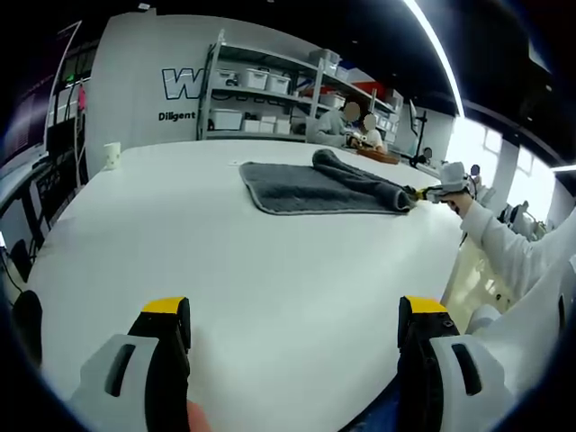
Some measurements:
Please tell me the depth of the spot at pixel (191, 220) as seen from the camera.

~25.2 cm.

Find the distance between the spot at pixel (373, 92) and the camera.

~302.1 cm.

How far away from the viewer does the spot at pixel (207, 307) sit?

~13.9 cm.

